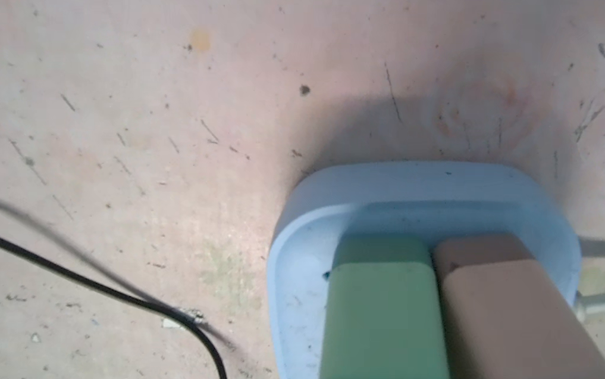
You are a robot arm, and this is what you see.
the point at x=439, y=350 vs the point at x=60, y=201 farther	point at x=60, y=201
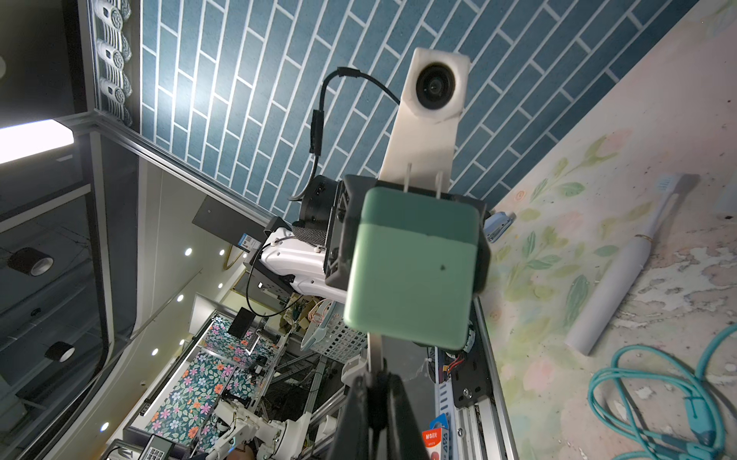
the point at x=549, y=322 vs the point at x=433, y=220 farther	point at x=549, y=322
